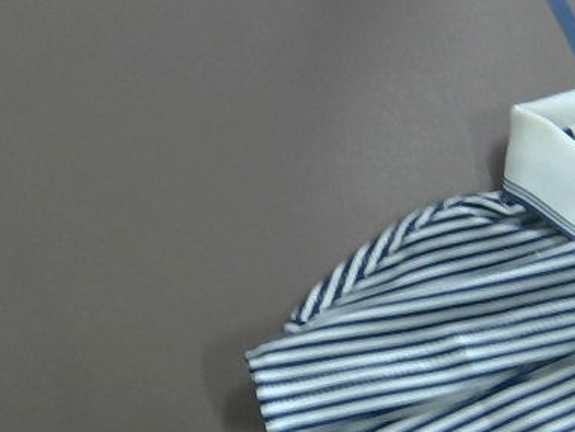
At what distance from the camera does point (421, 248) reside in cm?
29.9

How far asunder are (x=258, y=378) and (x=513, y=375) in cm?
10.3

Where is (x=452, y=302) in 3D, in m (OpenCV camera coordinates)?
(0.067, 0.035, 0.285)

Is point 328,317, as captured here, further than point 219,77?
No

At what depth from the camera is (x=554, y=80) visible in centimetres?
35.1

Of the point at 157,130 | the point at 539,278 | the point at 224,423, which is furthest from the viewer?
the point at 157,130

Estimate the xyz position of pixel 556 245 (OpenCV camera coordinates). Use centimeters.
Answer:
(11.6, 1.3, 30.6)

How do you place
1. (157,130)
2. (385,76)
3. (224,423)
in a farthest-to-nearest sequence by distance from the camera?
1. (385,76)
2. (157,130)
3. (224,423)

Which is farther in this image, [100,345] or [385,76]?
[385,76]

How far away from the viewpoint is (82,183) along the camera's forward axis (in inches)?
12.18

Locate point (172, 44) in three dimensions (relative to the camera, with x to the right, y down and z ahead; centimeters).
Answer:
(-5.5, -8.2, 34.4)

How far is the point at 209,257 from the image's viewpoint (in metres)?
0.298

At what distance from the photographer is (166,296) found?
0.290m

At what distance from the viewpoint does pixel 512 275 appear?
0.292 metres

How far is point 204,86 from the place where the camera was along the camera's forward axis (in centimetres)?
33.5

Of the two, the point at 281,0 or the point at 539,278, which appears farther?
the point at 281,0

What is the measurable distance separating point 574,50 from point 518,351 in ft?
0.539

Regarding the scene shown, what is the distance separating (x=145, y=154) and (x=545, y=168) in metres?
0.176

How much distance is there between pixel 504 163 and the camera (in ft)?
1.047

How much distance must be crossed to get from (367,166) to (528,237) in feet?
0.253

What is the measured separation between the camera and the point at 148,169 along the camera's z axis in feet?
1.031

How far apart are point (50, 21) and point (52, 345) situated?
0.161m

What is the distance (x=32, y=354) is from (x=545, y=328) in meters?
0.208
